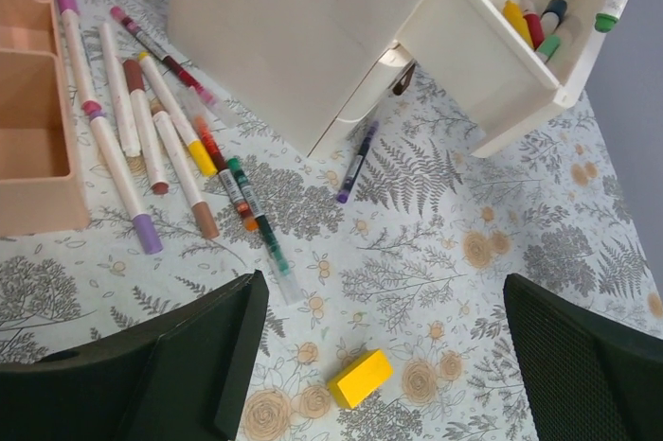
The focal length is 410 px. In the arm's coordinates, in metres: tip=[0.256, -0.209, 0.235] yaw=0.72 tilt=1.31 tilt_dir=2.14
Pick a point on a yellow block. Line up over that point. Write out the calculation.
Yellow block: at (360, 379)
Going straight down, the gripper lands at: (247, 341)
Gap right in the image: about 0.090 m
Gap up in the image: about -0.027 m
Image right, in the arm's axes = (cos(yaw), sin(yaw)) = (cos(0.72), sin(0.72)) = (0.752, 0.659)
Image up, in the arm's axes = (-sin(yaw), cos(yaw)) = (-0.659, 0.752)
Move = gap right * image right + gap up * image up = 0.090 * (0.752, 0.659) + (-0.027) * (-0.659, 0.752) = (0.085, 0.039) m
Target = tip + move = (0.256, -0.209) + (0.085, 0.039) = (0.341, -0.170) m
Length of the move = sqrt(0.085^2 + 0.039^2) = 0.094 m
Already lined up (within 0.02 m)? 0.094 >= 0.02, so no
